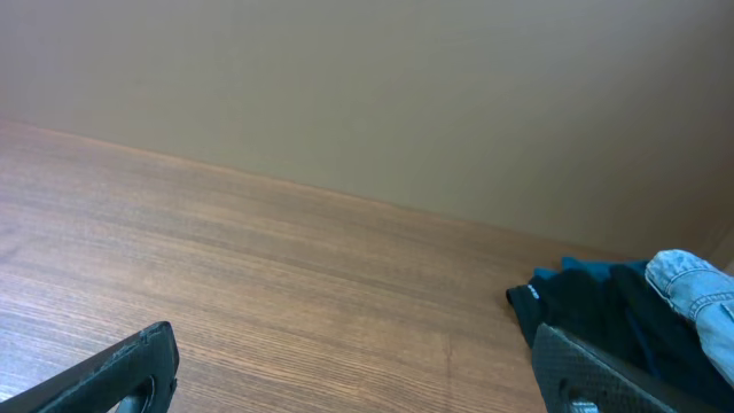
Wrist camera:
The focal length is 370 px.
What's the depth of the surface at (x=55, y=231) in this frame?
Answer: It's about 40.5 cm away.
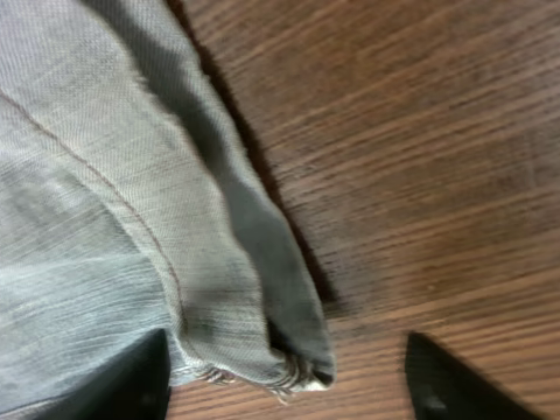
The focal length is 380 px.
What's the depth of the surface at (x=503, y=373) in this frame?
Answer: It's about 11.5 cm away.
